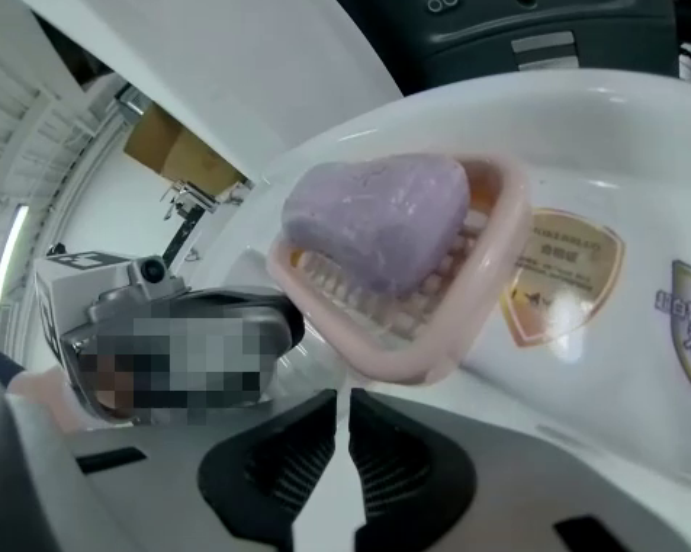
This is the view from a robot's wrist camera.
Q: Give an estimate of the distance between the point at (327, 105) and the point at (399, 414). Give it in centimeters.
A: 32.7 centimeters
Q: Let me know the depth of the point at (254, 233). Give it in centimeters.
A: 23.3 centimeters
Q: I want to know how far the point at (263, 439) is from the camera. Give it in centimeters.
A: 5.9 centimeters
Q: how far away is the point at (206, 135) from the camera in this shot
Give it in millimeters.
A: 293 millimeters
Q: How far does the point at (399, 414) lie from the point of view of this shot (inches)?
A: 2.9 inches
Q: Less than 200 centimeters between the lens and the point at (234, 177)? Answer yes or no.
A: yes
